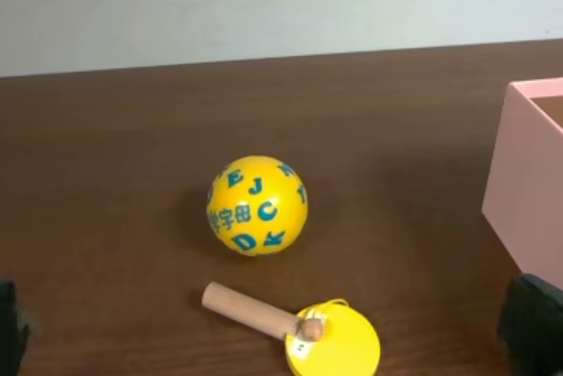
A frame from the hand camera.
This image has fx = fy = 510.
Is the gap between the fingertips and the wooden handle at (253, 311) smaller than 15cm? no
